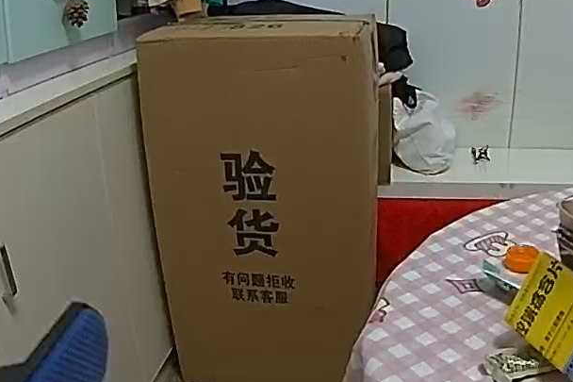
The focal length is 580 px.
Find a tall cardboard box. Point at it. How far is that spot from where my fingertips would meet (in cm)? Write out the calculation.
Where the fingertips would meet: pixel (340, 292), depth: about 13.1 cm
Tall cardboard box: pixel (261, 117), depth: about 105.2 cm
Forward = object depth - fingertip depth = 105.2 - 13.1 = 92.1 cm
Right of the fingertips: about -14.5 cm
Down from the fingertips: about -7.7 cm
Distance = sqrt(forward^2 + right^2 + down^2) = sqrt(92.1^2 + (-14.5)^2 + (-7.7)^2) = 93.6 cm
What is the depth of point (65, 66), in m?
1.005
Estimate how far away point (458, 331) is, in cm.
38.8
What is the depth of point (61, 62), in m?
0.992
